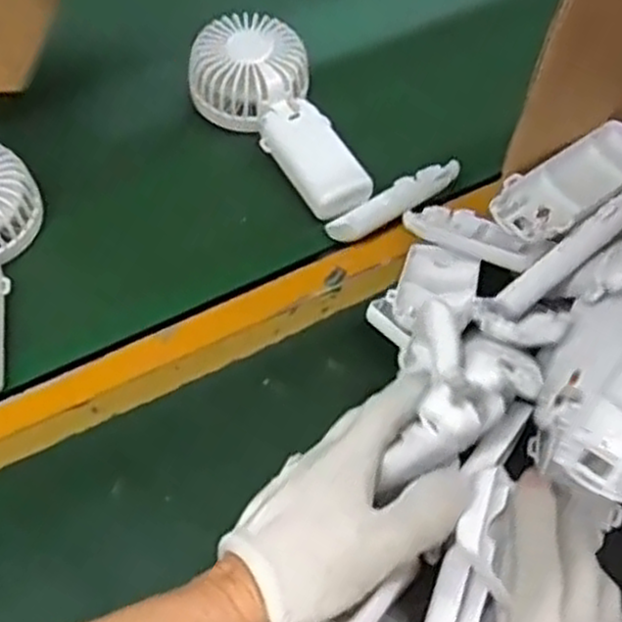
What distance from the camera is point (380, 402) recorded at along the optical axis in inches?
14.90

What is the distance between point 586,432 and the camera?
15.17 inches

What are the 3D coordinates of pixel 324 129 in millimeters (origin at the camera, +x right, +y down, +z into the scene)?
(9, -128, 557)

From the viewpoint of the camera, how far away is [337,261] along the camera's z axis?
0.513 m

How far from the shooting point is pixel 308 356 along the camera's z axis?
47.7cm

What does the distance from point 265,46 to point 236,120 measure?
0.187 ft

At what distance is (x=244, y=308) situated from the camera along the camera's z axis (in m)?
0.492

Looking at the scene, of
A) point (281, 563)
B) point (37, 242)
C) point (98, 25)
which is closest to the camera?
point (281, 563)

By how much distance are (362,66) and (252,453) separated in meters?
0.355

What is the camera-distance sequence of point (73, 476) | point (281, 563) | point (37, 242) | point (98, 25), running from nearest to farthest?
point (281, 563), point (73, 476), point (37, 242), point (98, 25)

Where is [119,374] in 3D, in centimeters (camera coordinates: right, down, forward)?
(-11.6, 3.9, 46.3)

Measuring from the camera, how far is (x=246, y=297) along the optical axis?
1.631ft

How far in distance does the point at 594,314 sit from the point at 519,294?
0.041 metres

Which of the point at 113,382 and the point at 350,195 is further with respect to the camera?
the point at 350,195

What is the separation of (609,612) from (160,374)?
0.273 metres

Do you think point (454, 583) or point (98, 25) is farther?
point (98, 25)

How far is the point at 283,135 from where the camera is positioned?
55.1 centimetres

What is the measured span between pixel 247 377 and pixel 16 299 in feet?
0.519

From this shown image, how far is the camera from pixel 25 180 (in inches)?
20.57

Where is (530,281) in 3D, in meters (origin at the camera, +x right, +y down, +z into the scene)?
(0.122, -0.016, 0.436)

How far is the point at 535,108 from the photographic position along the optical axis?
435 millimetres

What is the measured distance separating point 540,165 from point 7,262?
0.344m

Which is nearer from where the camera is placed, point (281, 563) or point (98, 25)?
point (281, 563)
